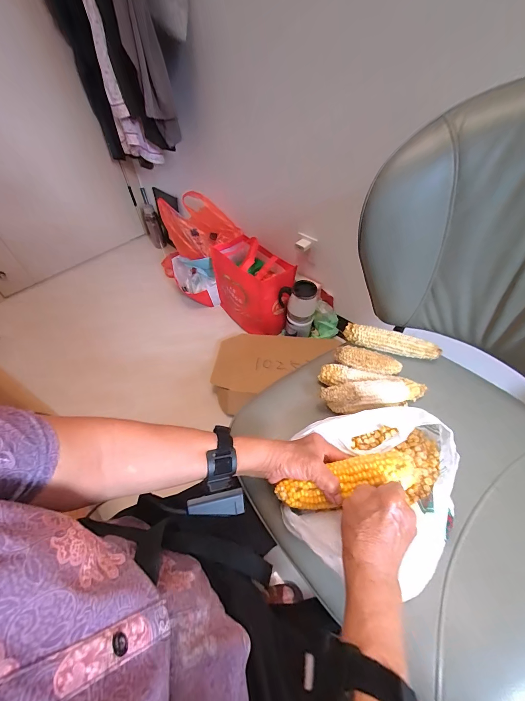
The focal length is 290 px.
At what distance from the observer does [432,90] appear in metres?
0.884

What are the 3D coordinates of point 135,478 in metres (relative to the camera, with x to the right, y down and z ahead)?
(-0.129, 0.130, 0.298)

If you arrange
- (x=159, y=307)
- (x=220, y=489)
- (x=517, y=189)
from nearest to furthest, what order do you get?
(x=220, y=489), (x=517, y=189), (x=159, y=307)

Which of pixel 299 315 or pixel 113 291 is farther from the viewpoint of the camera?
pixel 113 291

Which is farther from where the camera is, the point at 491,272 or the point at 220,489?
the point at 491,272

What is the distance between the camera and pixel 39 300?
4.809 feet

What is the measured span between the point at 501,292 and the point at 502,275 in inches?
1.09

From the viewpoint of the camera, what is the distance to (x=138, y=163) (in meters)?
1.355

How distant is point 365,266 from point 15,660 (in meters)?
0.583

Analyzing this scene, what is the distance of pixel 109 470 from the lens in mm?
280

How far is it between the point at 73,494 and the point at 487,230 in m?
0.606

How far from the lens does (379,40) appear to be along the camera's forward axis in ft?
2.222

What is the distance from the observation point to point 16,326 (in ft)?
4.558

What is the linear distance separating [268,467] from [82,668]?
23.5cm

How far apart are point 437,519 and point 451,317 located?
343 millimetres

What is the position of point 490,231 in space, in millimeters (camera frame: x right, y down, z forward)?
(331, -173, 430)

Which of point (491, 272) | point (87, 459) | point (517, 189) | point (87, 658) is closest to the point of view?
point (87, 658)

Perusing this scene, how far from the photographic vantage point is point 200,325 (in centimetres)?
128.9

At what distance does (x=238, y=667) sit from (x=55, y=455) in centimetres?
28.3

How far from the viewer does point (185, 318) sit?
1356 millimetres

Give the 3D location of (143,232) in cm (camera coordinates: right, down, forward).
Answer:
(-70.5, -69.7, 174.7)

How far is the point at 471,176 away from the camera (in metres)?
0.408

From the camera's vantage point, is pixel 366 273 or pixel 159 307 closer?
pixel 366 273
